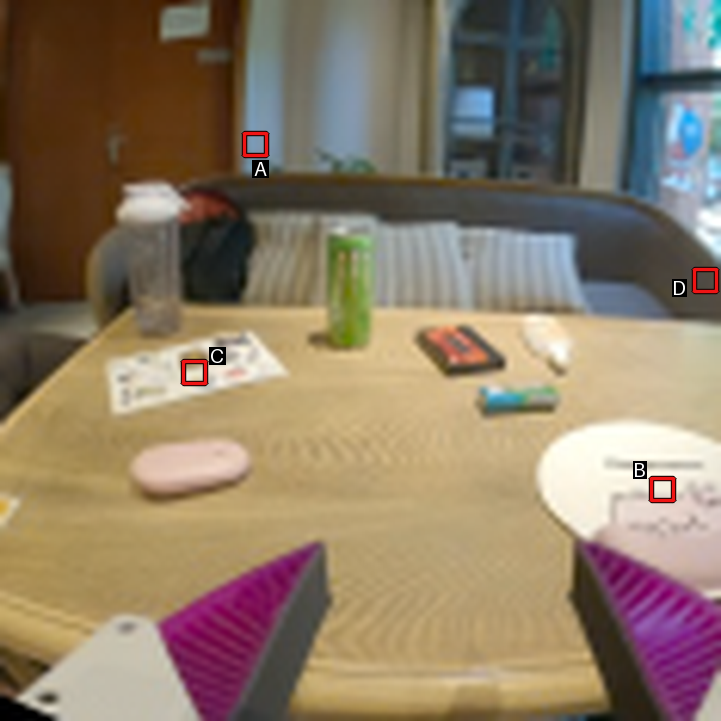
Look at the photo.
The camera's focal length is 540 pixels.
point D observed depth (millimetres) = 1256
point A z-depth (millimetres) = 2944
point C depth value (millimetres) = 647
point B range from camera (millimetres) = 412
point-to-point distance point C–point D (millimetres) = 1322
